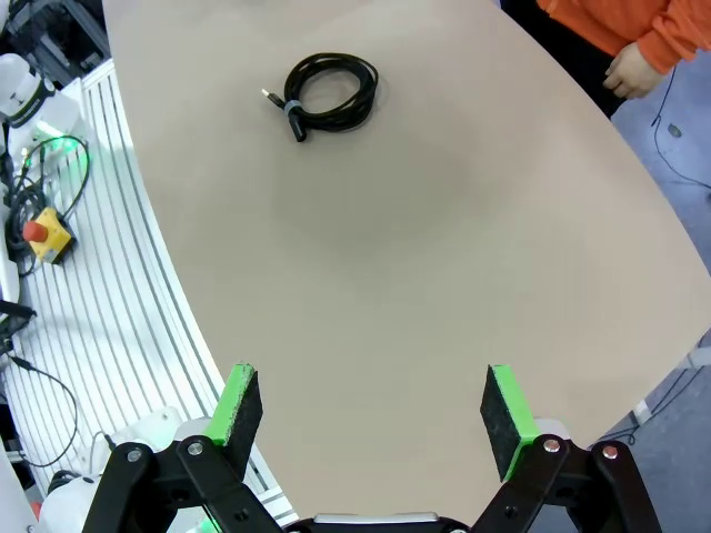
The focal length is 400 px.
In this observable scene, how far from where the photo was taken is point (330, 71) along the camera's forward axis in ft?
1.661

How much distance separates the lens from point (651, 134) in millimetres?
1390

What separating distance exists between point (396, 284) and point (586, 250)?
230 millimetres

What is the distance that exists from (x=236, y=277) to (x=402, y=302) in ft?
0.620

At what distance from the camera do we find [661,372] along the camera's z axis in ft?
1.247

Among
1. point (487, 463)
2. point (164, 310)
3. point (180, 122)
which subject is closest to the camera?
point (487, 463)

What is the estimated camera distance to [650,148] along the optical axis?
137.6cm

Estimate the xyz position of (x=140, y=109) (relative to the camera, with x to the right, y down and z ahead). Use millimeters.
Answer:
(-335, -256, 526)

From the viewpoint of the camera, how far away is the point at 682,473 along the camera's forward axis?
3.462ft

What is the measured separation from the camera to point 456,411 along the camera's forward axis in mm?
395

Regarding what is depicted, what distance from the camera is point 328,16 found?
1.760ft

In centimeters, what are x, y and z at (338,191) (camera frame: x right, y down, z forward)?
(-2.3, -9.7, 46.2)

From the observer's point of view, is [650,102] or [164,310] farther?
[650,102]

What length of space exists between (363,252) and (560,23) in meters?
0.635

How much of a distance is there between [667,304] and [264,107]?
580 millimetres

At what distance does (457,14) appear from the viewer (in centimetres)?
52.0

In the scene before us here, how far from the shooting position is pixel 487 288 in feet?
1.386

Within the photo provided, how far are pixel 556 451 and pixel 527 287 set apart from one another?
360 mm

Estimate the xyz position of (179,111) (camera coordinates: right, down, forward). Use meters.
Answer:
(-0.258, -0.237, 0.515)

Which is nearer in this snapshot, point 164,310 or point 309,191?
point 309,191

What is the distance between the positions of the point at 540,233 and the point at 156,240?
0.588 meters

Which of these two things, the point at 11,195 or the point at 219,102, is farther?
the point at 11,195

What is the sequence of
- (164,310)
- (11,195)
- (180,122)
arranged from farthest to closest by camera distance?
(11,195) → (164,310) → (180,122)
